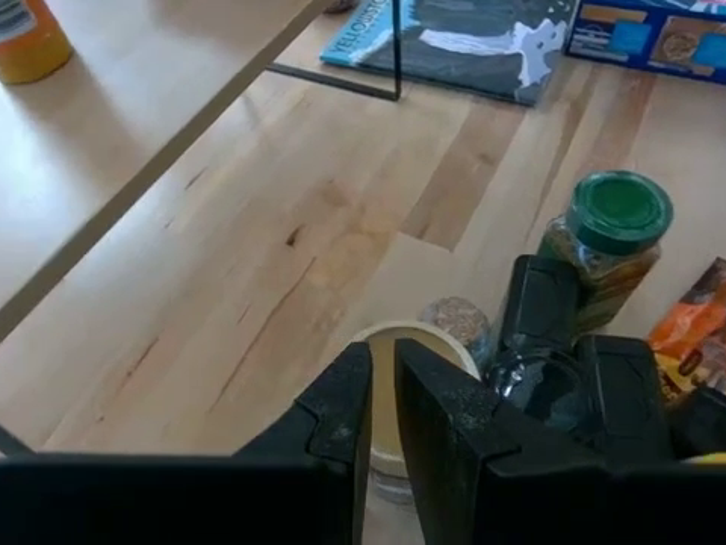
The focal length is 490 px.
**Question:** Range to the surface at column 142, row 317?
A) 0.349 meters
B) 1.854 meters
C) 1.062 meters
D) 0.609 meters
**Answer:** A

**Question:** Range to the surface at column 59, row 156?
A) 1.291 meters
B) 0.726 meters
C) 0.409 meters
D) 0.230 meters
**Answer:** D

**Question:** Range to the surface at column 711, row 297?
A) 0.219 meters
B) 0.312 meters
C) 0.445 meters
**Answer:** B

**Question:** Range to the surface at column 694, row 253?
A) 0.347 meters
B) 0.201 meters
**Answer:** A

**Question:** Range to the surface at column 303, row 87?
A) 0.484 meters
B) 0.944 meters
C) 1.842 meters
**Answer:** A

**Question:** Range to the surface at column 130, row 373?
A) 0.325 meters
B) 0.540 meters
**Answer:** A

